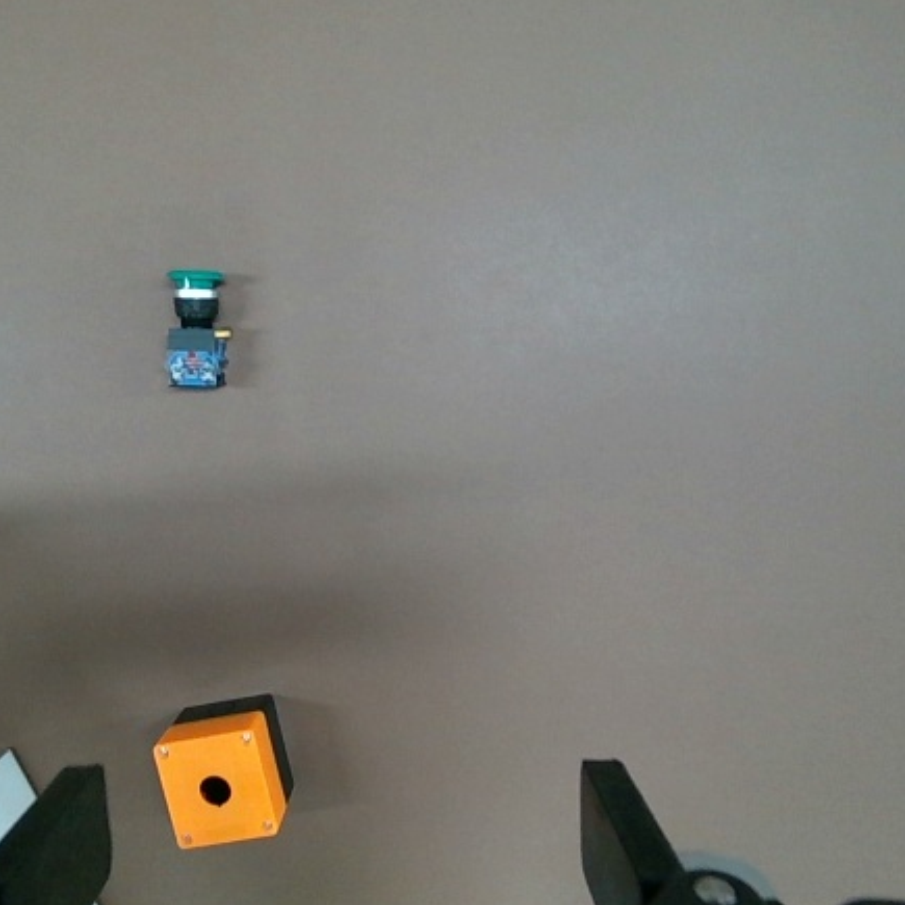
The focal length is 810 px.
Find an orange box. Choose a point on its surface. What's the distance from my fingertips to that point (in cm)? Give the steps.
Where the fingertips would meet: at (345, 777), depth: about 16.4 cm
Orange box: at (219, 760), depth: about 54.6 cm
Ahead = object depth - fingertip depth = 54.6 - 16.4 = 38.2 cm
Right of the fingertips: about -11.1 cm
Down from the fingertips: about 12.8 cm
Total distance = sqrt(ahead^2 + right^2 + down^2) = sqrt(38.2^2 + (-11.1)^2 + 12.8^2) = 41.8 cm
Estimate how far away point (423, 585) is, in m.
0.583
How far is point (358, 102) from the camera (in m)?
0.534
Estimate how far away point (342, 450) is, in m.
0.572
